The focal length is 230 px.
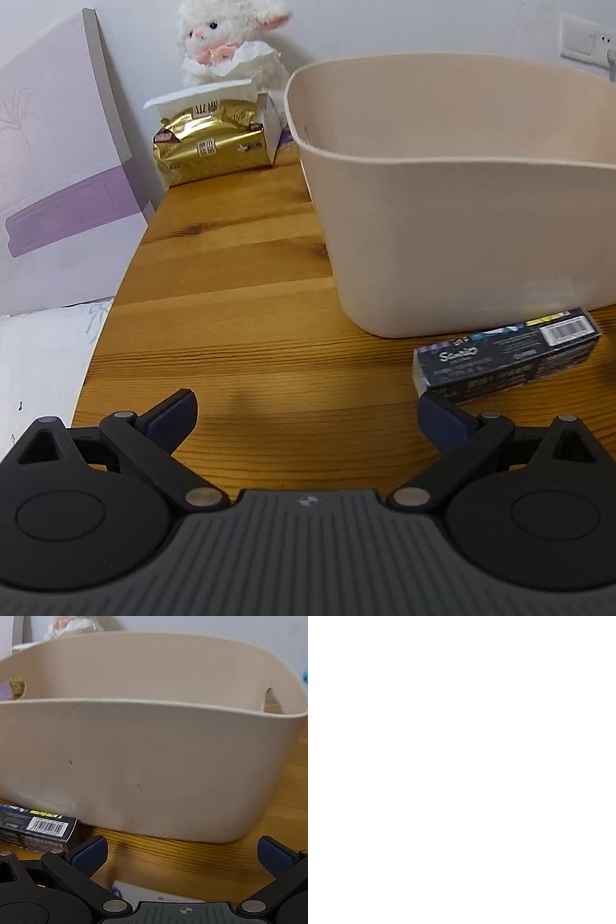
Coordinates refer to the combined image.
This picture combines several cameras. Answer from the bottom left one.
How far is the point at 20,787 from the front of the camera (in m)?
0.160

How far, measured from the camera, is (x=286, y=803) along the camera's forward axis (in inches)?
7.92

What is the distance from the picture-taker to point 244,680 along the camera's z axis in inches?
9.66

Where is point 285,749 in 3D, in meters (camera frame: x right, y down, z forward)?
(0.063, -0.011, 0.100)

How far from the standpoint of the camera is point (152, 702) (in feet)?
0.295

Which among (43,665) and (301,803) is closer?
(301,803)

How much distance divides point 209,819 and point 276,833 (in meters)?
0.082

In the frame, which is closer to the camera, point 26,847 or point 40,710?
point 40,710

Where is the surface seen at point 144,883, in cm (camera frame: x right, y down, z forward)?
(-0.8, 7.9, 15.1)

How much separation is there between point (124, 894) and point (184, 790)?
77 millimetres

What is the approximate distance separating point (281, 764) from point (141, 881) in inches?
4.72

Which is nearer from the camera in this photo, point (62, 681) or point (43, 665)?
point (43, 665)

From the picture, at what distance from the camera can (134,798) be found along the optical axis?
0.451ft

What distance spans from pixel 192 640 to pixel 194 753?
20.1 centimetres

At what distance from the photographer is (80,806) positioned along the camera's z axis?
0.159 metres

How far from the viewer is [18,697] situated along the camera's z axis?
0.844 feet

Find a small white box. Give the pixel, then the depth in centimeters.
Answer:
[155, 892], 13.4 centimeters

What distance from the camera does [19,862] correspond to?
0.253 feet
